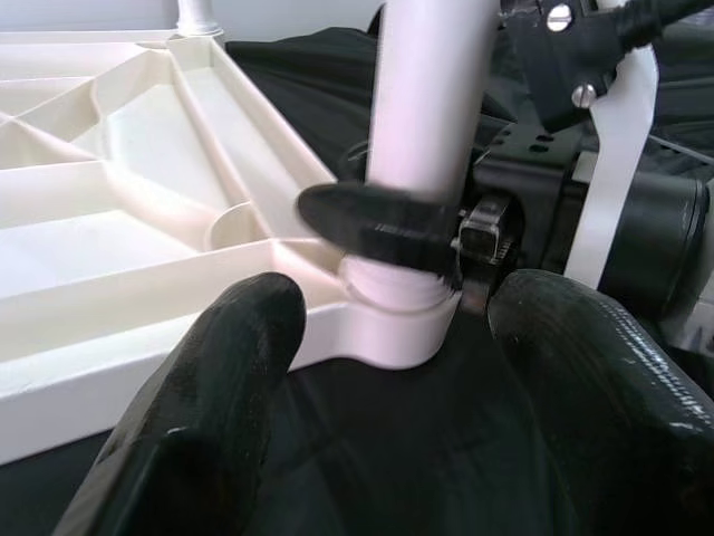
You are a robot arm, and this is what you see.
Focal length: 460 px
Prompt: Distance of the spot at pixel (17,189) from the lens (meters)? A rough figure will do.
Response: 0.15 meters

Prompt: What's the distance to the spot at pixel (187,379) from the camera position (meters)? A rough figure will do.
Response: 0.06 meters

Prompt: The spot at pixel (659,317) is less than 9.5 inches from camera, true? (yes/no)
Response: yes

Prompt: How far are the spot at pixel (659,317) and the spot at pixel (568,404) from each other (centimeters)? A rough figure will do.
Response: 7 centimeters

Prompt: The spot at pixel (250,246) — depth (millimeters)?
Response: 127 millimeters

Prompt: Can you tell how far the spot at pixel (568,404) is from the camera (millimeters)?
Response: 69 millimeters

